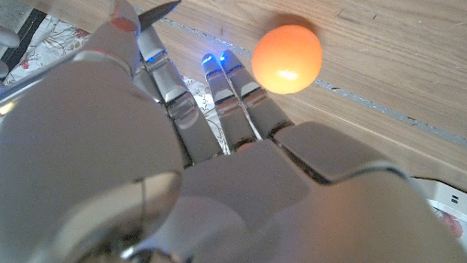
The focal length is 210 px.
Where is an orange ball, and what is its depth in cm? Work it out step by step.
Location: (287, 57)
Opposite edges: (252, 59), (322, 59)
Size in the image = 322 - 252 = 70 px
True size ≈ 7.5 cm
Distance = focal length · true size / size in the image = 210 · 7.5 / 70 = 22.5 cm
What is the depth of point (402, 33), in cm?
19.2
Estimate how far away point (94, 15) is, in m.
0.498
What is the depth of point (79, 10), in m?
0.521
